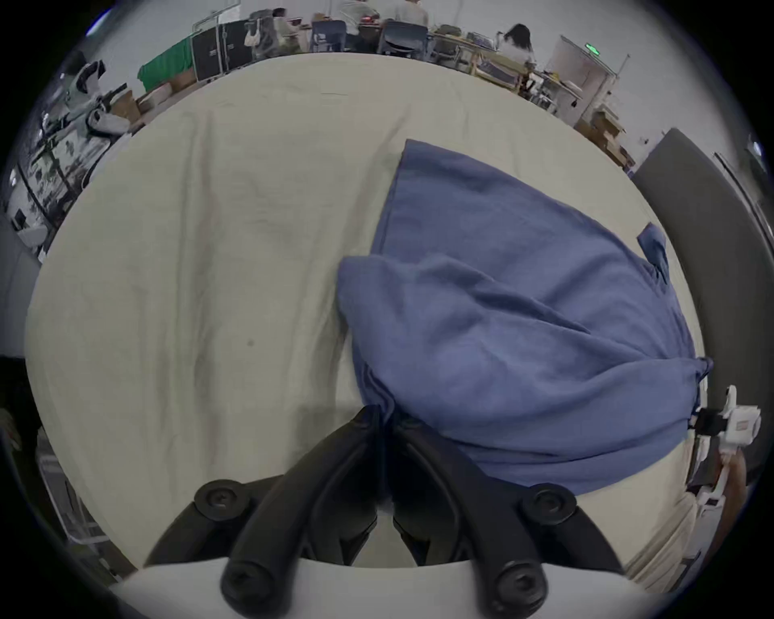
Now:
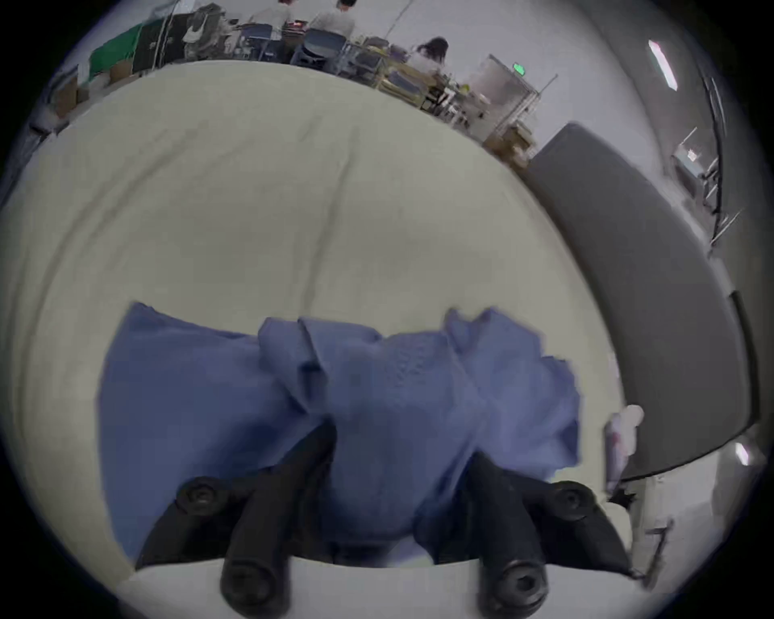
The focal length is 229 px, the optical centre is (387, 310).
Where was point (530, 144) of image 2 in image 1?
[619, 131]
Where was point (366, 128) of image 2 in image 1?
[557, 154]
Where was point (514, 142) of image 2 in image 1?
[604, 129]
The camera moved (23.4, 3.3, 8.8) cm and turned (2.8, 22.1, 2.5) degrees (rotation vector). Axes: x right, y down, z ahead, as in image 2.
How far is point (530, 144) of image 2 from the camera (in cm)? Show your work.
Same point in image 1: (619, 131)
Lens distortion: too large to triangulate
Depth by eye: about 385.2 cm
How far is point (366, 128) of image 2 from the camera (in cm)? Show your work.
Same point in image 1: (557, 154)
Lens distortion: too large to triangulate
Depth by eye: about 34.9 cm
